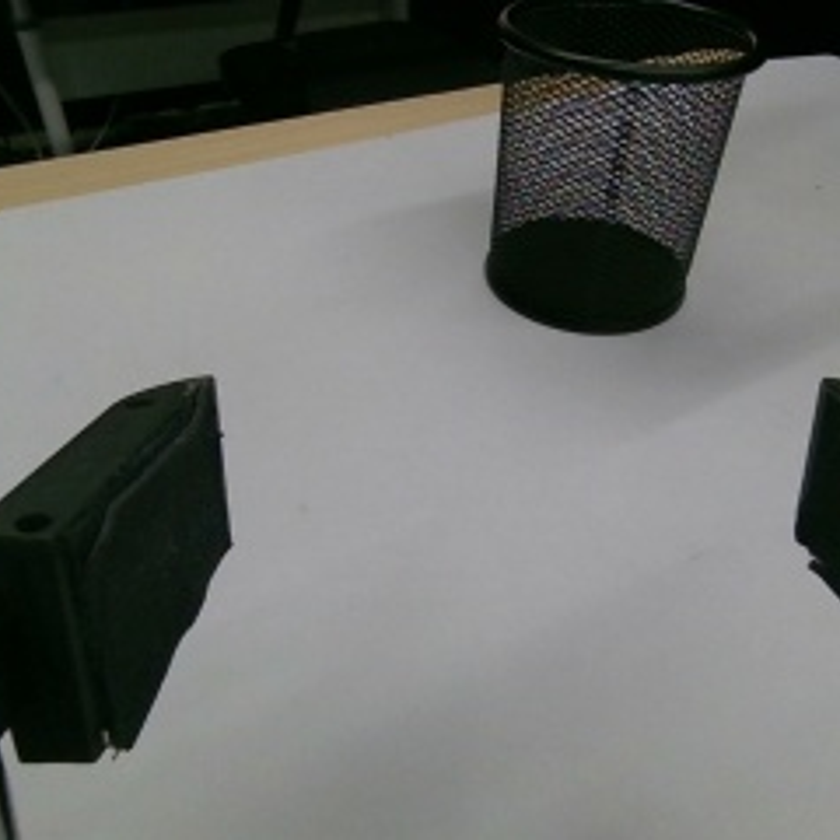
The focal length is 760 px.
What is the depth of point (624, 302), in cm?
28.5
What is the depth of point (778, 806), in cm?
16.4
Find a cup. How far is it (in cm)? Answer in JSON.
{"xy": [621, 68], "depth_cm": 22.7}
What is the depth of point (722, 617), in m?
0.20
